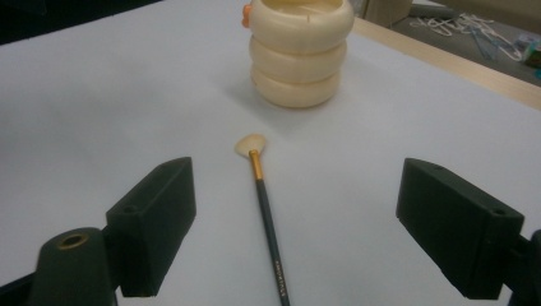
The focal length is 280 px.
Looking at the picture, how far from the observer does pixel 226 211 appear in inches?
8.98

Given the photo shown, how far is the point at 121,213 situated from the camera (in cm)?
6.3

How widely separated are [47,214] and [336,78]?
0.29 m

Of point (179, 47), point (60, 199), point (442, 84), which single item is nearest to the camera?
point (60, 199)

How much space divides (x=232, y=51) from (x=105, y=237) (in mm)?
365

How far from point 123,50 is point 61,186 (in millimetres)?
230

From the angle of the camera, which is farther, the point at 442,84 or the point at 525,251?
the point at 442,84

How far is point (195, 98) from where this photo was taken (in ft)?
1.05

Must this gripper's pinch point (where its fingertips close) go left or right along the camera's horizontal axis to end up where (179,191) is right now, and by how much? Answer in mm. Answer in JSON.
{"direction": "left", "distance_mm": 37}

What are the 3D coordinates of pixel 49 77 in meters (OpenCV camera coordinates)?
(-0.274, -0.094, 0.342)

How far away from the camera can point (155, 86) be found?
0.34 metres

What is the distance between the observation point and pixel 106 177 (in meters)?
0.25

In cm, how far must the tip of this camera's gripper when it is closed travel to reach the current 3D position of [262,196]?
12.4

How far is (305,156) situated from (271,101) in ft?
0.27

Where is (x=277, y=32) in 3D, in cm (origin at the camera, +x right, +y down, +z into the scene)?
(0.7, -10.7, 24.7)

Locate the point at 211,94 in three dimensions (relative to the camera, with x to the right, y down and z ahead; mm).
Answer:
(-69, -68, 327)

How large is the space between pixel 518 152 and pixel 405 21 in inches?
86.06

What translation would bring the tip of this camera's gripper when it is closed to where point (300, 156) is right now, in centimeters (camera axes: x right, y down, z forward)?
(2.1, -0.3, 15.6)

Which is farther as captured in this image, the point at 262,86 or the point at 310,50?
the point at 262,86

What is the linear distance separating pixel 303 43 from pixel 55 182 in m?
0.25

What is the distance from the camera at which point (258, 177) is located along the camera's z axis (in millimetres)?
242

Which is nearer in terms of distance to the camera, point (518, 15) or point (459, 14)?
point (518, 15)

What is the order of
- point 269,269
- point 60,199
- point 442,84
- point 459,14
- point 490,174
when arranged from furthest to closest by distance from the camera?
point 459,14
point 442,84
point 490,174
point 60,199
point 269,269

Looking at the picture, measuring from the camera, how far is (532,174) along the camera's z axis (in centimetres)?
25.8

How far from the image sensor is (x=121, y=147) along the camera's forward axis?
0.27m

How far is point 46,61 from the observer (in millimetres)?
364

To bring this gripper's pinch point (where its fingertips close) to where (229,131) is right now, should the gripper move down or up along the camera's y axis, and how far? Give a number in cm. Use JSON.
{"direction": "up", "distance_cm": 2.8}
